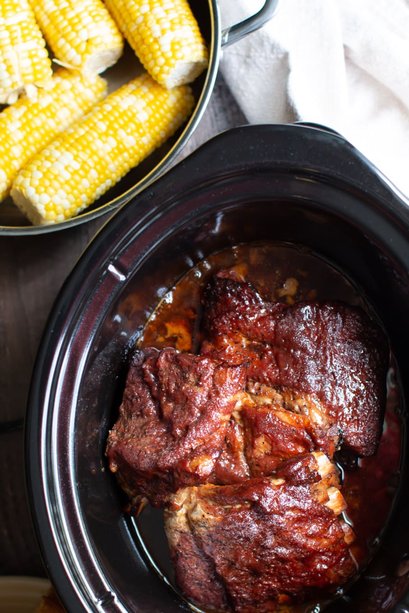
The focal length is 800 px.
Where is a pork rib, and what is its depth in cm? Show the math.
Position in the image: (303, 352)
Edges: (204, 294), (384, 402)
Span in pixels = sqrt((384 - 204)^2 + (402 - 294)^2) = 210 px
Real span: about 14.0 cm
Depth = focal length * real span / span in pixels = 800 * 14.0 / 210 = 53.3 cm
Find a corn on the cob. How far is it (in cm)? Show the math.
Position in the image: (99, 150)
Edges: (22, 210), (187, 85)
Span in pixels = sqrt((187 - 22)^2 + (210 - 85)^2) = 207 px
Real span: about 14.5 cm
Depth = focal length * real span / span in pixels = 800 * 14.5 / 207 = 56.0 cm
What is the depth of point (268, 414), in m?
0.501
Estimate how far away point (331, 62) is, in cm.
56.9
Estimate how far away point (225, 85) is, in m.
0.603
